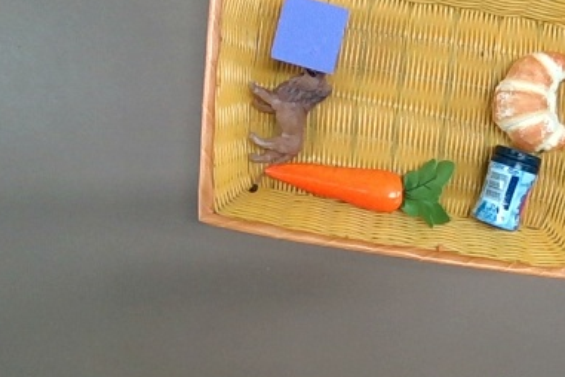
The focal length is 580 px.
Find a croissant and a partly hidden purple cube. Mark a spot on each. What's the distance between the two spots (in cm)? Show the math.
Croissant: at (525, 97), depth ≈ 55.0 cm
Partly hidden purple cube: at (312, 24), depth ≈ 52.2 cm
Difference in the image plane ≈ 21.1 cm
Depth difference = 55.0 - 52.2 = 2.8 cm
Distance = √(difference in the image plane² + depth difference²) = √(21.1² + 2.8²) = 21.3 cm
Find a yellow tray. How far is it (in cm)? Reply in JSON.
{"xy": [444, 20], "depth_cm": 58.4}
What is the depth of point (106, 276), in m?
0.62
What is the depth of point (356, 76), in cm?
59.1
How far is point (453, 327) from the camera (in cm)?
62.1
